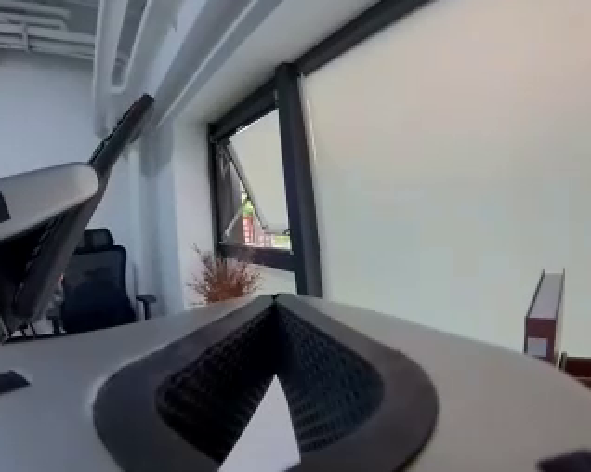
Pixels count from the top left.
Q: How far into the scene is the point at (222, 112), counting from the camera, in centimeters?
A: Its depth is about 161.8 centimeters.
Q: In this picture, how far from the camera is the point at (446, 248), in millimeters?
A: The point at (446, 248) sits about 804 millimeters away.
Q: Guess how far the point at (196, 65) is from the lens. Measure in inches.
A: It's roughly 50.4 inches from the lens.
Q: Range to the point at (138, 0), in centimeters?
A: Approximately 180.2 centimeters.
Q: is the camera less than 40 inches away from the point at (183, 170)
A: nope
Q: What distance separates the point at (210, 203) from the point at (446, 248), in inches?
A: roughly 58.8 inches
